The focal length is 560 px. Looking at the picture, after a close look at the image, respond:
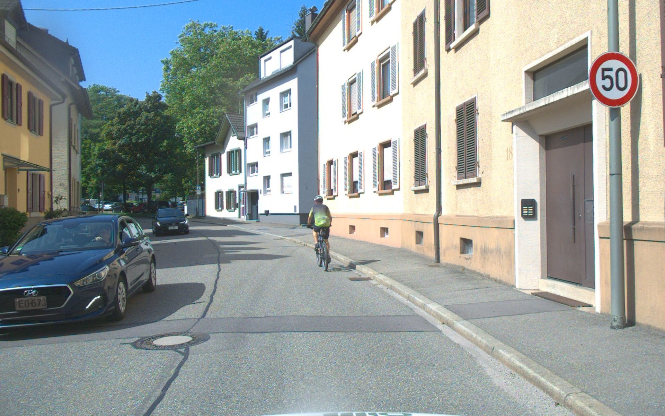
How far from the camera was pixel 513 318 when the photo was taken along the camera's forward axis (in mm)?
7027

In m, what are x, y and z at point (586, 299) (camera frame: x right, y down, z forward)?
(3.44, 1.25, 7.75)

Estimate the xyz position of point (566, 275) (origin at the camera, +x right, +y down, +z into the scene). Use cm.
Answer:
(349, 102, 852)

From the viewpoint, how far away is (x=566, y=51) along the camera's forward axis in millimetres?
7979

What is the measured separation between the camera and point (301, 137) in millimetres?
38349

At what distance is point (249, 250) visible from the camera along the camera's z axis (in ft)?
63.0

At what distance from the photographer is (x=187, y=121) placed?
64.0 m

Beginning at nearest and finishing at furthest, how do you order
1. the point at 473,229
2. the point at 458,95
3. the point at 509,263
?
the point at 509,263 < the point at 473,229 < the point at 458,95

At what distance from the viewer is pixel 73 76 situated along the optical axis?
2902cm

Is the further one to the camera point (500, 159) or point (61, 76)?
point (61, 76)

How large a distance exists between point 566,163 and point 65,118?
23445 mm

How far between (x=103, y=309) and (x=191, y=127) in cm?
6071

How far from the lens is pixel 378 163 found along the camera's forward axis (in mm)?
19181

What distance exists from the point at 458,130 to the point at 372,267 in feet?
11.8

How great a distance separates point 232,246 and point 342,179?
18.3ft

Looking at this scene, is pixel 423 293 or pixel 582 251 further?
pixel 423 293

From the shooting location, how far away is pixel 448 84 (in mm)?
12851

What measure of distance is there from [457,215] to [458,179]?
76cm

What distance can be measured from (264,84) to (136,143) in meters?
24.4

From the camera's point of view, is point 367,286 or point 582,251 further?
point 367,286

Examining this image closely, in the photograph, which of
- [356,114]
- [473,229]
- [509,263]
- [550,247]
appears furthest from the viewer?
[356,114]

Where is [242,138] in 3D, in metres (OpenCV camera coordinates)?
(-7.83, -5.17, 45.71)

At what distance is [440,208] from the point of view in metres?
13.3
